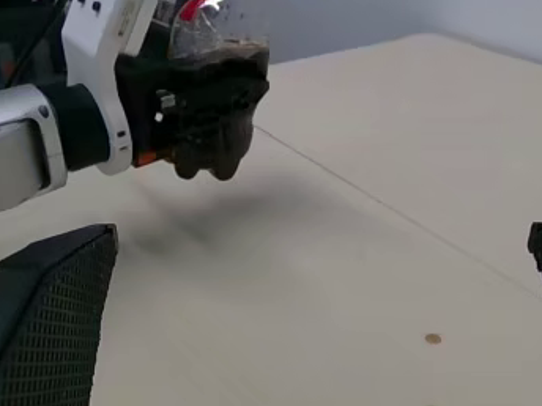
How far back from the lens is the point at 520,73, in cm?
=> About 69.6 centimeters from the camera.
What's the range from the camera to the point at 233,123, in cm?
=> Maybe 38.4 centimeters.
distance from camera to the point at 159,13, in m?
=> It's roughly 0.347 meters from the lens.
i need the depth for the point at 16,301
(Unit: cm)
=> About 7.0 centimeters.
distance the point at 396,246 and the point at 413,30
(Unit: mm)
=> My estimate is 549 millimeters.
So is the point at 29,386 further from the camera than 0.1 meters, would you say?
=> nope
